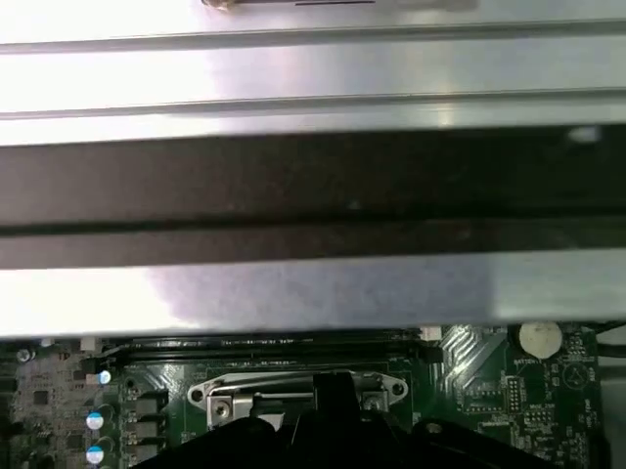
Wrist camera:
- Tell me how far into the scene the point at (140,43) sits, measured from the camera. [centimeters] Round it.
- Its depth is about 22 cm.
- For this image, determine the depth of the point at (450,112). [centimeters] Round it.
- 21 cm.
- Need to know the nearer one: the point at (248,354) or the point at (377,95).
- The point at (248,354), by the look of it.
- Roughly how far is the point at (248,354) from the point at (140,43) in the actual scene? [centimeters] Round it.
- That's roughly 18 cm.
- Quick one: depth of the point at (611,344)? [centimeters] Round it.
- The camera is 20 cm from the point at (611,344).
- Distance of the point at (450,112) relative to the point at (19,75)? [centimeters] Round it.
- ~24 cm
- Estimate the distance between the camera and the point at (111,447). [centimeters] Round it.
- Depth: 18 cm.
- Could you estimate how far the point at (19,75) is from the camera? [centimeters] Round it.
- Roughly 21 cm.
